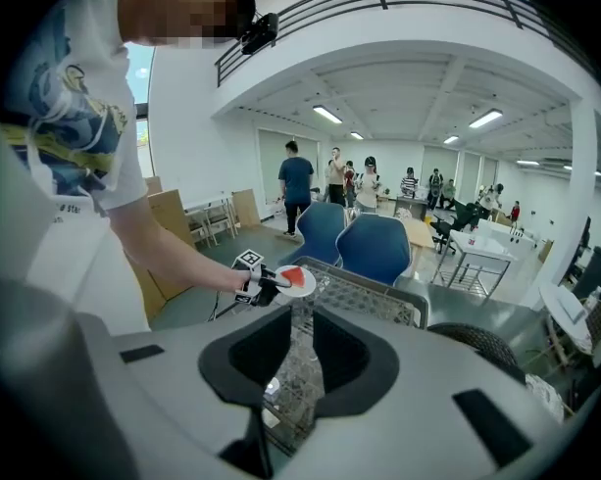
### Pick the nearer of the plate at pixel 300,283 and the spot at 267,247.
The plate at pixel 300,283, I think.

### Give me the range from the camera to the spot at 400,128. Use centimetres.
Roughly 337 centimeters from the viewpoint.

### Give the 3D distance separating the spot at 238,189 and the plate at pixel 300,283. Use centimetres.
The distance is about 349 centimeters.

